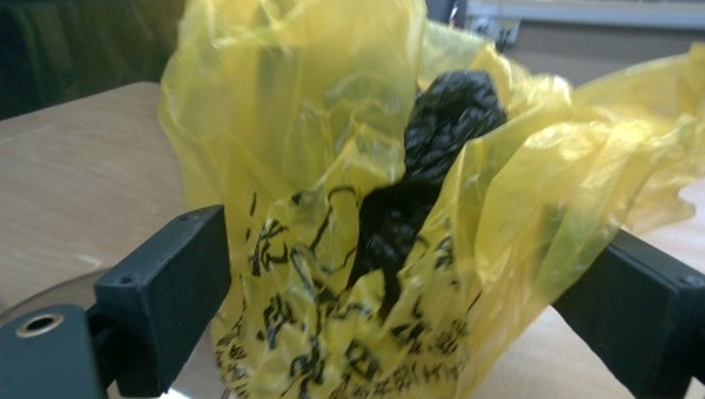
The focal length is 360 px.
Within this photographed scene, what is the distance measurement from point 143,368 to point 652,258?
9.7 cm

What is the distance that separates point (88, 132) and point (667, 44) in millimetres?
1546

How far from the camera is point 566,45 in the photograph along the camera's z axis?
123.6 cm

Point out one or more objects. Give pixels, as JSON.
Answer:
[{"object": "crumpled yellow plastic bag", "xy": [333, 167]}]

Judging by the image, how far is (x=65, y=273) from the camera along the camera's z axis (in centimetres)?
23.0

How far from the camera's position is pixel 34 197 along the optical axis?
1.012ft

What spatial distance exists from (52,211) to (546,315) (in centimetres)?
36.8

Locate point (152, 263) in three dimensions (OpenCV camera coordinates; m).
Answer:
(-0.037, 0.012, 0.067)

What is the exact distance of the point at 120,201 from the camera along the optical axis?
0.989ft

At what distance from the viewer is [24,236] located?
264mm

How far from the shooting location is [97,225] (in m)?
0.275

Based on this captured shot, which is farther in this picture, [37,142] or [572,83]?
[572,83]

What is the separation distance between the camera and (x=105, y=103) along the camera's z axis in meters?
0.518

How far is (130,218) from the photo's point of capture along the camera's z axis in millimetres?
281

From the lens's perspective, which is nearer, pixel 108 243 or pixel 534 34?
pixel 108 243

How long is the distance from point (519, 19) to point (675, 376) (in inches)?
57.20

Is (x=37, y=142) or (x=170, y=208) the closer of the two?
(x=170, y=208)

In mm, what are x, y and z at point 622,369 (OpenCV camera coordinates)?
(53, 33, 70)
